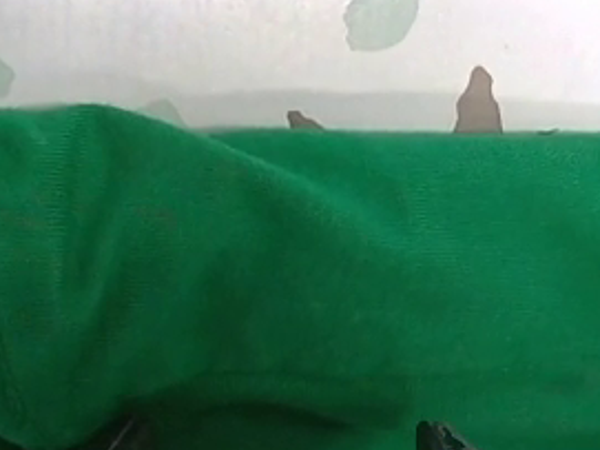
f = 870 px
As far as I can tell, the spot at pixel [552, 67] is 0.17 m from the camera.
In this photo, of the spot at pixel [156, 271] and the spot at pixel [585, 125], the more distant one is the spot at pixel [585, 125].
The z-distance from the camera to the spot at pixel [293, 96] is 0.15 m.
